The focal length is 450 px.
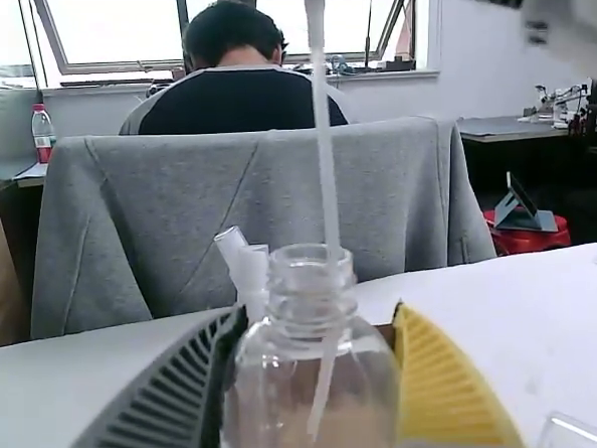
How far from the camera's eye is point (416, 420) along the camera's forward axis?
3.24 inches

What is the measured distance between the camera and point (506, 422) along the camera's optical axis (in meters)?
0.081

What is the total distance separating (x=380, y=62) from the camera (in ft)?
8.190

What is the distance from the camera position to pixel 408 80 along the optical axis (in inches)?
97.55

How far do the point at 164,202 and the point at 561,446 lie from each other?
0.422m

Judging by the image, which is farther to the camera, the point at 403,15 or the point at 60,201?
the point at 403,15

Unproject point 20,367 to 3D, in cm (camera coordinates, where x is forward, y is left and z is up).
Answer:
(43.9, 26.8, -13.9)

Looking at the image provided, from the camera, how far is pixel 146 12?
2363 mm

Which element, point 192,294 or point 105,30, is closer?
point 192,294

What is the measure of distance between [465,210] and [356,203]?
14.9 centimetres

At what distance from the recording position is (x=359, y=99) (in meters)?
2.478

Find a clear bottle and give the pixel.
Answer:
(313, 386)

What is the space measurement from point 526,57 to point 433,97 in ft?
1.786

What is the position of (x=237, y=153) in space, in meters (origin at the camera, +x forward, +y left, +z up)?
(0.495, 0.066, 0.077)

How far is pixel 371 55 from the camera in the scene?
248.1 centimetres

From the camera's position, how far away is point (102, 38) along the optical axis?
93.51 inches

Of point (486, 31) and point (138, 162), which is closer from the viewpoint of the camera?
point (138, 162)

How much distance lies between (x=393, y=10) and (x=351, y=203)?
2236 millimetres
